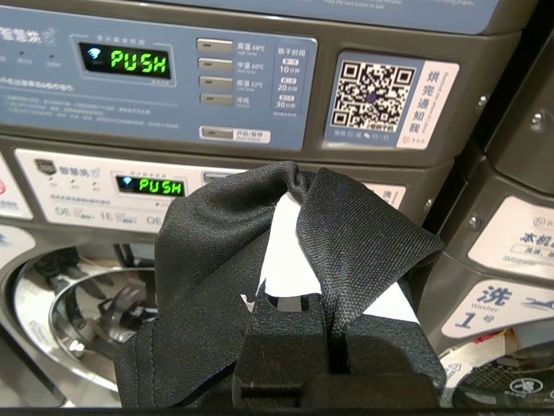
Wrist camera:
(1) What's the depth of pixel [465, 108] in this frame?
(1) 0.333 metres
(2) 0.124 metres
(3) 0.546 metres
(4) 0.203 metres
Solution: 1
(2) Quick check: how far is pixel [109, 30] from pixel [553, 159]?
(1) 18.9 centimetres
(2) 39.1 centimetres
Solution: 2
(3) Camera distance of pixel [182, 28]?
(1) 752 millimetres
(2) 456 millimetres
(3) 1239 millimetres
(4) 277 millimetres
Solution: 4
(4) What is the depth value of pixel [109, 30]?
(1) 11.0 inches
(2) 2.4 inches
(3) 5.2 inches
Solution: 1
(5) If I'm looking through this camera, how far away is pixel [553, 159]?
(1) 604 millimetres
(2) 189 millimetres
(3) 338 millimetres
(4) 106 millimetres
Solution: 3
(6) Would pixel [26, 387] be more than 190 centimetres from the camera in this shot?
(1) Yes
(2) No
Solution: 2
